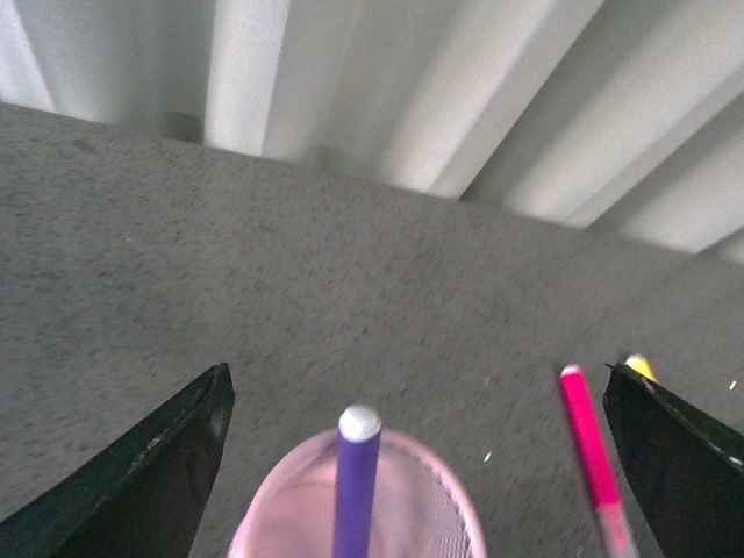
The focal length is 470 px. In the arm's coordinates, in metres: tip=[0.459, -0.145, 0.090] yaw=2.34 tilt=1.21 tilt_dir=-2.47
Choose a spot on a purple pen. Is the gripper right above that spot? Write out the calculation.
Purple pen: at (360, 424)
Where the gripper would land: (335, 482)
Offset right in the picture ≈ 0.004 m
Offset up in the picture ≈ 0.014 m
Picture right, in the arm's axes = (cos(yaw), sin(yaw)) = (cos(2.34), sin(2.34)) = (-0.696, 0.718)
Picture up, in the arm's axes = (-sin(yaw), cos(yaw)) = (-0.718, -0.696)
Move = offset right × picture right + offset up × picture up = 0.004 × (-0.696, 0.718) + 0.014 × (-0.718, -0.696) = (-0.013, -0.007) m
Goal = tip + move = (0.459, -0.145) + (-0.013, -0.007) = (0.446, -0.152) m
Distance to move = √((-0.013)² + (-0.007)²) = 0.015 m
Lined up (within 0.02 m)? 0.015 < 0.02, so yes
